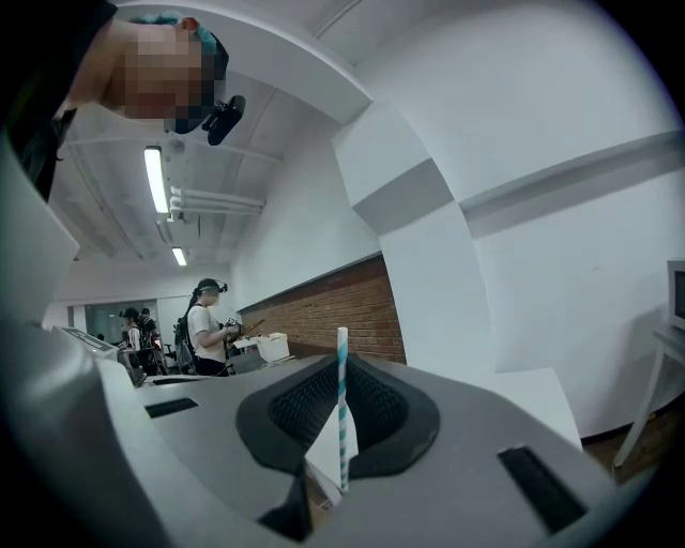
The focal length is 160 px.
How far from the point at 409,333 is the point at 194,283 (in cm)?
575.4

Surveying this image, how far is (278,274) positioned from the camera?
182.3 cm

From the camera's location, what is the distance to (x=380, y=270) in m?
1.036

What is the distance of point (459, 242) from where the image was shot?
0.552 meters

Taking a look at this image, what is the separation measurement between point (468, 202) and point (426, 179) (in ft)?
0.771

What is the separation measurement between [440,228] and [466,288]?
26.4 cm

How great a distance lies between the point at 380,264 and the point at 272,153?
194.6 centimetres

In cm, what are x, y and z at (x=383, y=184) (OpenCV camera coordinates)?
(16.5, -35.9, 60.8)

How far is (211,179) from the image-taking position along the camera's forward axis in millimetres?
1814

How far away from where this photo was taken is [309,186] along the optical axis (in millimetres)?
1333

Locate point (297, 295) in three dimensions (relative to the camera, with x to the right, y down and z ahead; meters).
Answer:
(-0.547, 0.286, 1.832)

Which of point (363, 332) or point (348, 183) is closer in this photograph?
point (348, 183)

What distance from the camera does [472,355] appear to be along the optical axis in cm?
50.7

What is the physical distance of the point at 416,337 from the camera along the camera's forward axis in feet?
2.248

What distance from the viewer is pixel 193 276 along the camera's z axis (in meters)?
3.832

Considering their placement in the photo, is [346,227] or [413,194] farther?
[346,227]

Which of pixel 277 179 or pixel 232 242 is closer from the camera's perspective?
pixel 277 179

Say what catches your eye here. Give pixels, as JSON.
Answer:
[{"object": "teal-and-white striped straw", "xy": [340, 407]}]
